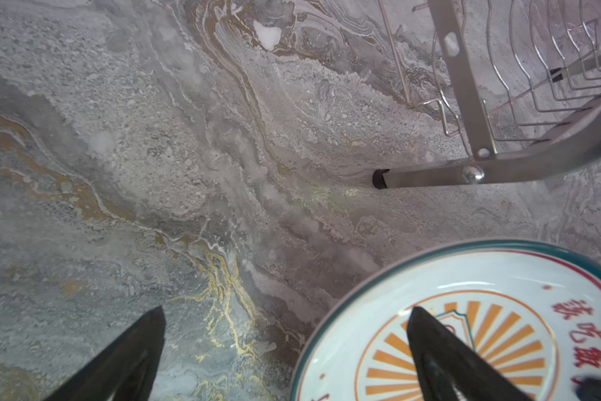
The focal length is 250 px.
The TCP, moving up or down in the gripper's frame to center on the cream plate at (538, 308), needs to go 3.5cm down.
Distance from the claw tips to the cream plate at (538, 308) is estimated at 14.7cm.
